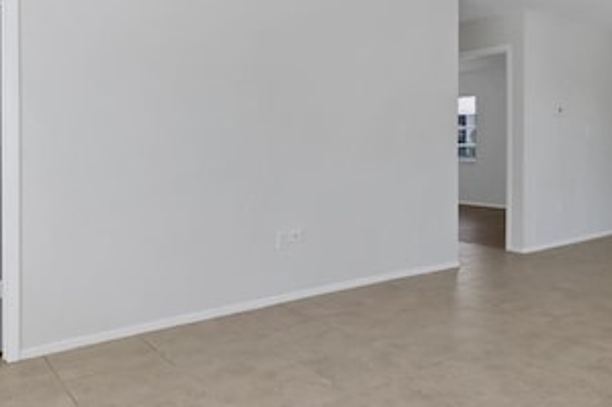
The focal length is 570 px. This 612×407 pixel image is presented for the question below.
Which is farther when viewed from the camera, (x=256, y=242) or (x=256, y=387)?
(x=256, y=242)

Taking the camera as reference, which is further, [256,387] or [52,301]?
[52,301]

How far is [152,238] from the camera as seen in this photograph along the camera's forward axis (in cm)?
362

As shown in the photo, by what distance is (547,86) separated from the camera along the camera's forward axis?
5.95 metres

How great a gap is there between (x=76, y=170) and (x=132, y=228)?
1.53ft

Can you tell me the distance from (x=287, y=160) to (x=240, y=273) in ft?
2.80

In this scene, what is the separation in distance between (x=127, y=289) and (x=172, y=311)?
33 centimetres

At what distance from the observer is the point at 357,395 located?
270 centimetres

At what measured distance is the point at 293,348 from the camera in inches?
131

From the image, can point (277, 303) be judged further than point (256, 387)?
Yes

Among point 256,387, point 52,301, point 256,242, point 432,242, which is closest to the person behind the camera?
point 256,387

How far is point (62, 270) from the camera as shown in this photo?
3.36 metres

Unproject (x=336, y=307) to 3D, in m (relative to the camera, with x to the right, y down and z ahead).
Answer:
(0.23, 0.72, 4.07)

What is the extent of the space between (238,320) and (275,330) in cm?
33

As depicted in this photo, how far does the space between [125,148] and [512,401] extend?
2512 mm

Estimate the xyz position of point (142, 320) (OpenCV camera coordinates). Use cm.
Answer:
(-98, 69, 364)

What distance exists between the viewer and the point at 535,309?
390 cm

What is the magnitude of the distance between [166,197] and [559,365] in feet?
8.09

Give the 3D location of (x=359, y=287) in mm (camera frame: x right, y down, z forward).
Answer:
(442, 652, 4573)

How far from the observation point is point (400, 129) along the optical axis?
4.74 m

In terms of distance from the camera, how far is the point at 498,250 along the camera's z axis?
6.09 meters

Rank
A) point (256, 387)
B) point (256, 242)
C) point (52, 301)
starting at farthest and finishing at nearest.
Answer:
point (256, 242)
point (52, 301)
point (256, 387)

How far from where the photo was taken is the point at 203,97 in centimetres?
372
